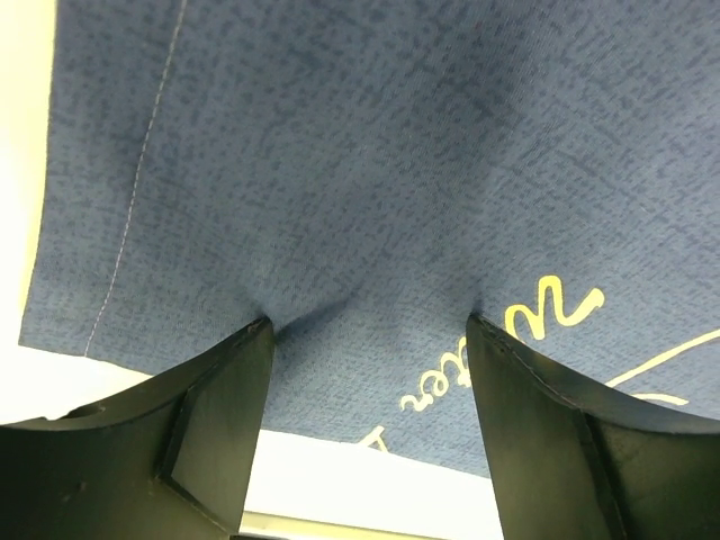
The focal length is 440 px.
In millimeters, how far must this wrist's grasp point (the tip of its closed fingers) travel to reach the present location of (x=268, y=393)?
51

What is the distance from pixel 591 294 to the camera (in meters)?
0.140

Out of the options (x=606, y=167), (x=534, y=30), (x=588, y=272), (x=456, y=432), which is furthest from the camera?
(x=456, y=432)

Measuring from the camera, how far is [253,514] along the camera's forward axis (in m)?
0.262

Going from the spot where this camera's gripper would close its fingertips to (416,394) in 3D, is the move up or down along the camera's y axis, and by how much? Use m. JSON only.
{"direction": "down", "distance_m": 0.029}

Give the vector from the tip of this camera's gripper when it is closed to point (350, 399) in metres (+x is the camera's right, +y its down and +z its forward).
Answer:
(-0.007, 0.031, 0.023)

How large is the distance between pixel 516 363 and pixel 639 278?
0.064m

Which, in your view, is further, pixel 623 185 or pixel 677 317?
pixel 677 317

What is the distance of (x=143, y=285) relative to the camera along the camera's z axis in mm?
130

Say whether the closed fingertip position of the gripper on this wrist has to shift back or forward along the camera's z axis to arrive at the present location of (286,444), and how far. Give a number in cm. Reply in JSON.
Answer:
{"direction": "forward", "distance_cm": 4.9}

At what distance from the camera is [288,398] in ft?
0.560

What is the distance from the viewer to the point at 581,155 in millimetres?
109

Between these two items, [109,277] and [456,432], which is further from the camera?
[456,432]

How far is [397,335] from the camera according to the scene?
149mm

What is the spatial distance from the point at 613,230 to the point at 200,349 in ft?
0.443

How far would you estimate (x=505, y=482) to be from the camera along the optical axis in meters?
0.107

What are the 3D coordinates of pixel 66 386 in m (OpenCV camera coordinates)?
(-0.114, 0.044, 0.166)

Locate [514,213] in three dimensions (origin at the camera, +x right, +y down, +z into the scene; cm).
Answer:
(4.1, -1.6, 12.0)

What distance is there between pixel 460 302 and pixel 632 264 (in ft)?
0.172

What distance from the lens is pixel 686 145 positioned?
0.345 feet

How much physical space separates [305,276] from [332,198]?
0.028m

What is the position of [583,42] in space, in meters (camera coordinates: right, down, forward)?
(0.045, -0.048, 0.091)

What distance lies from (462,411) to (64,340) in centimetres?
15.0

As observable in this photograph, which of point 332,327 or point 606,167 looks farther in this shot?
point 332,327

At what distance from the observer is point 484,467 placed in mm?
217

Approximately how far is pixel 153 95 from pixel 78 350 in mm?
101

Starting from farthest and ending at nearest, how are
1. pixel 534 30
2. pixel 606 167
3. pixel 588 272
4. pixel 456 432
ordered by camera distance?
pixel 456 432 > pixel 588 272 > pixel 606 167 > pixel 534 30
